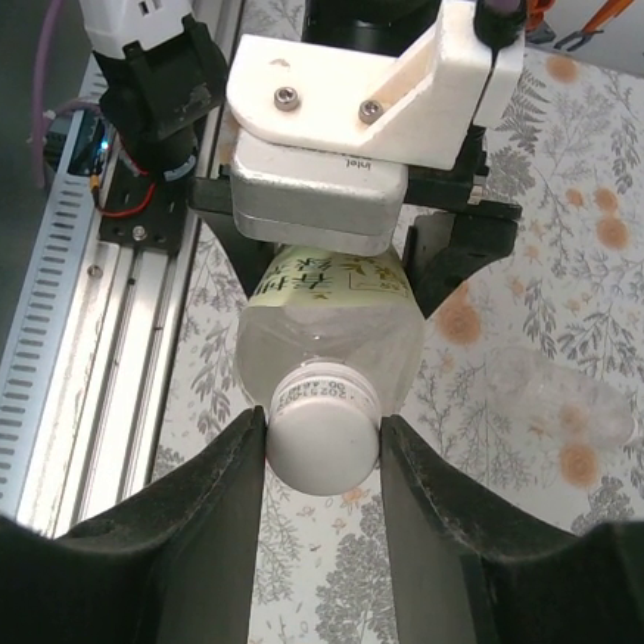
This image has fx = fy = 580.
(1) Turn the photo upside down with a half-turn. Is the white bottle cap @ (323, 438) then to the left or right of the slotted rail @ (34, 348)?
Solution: Left.
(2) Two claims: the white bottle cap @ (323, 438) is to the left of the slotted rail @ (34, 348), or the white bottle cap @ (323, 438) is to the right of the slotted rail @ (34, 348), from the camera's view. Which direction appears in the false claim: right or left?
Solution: Left.
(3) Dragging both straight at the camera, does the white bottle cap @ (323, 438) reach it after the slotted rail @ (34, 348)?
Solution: No.
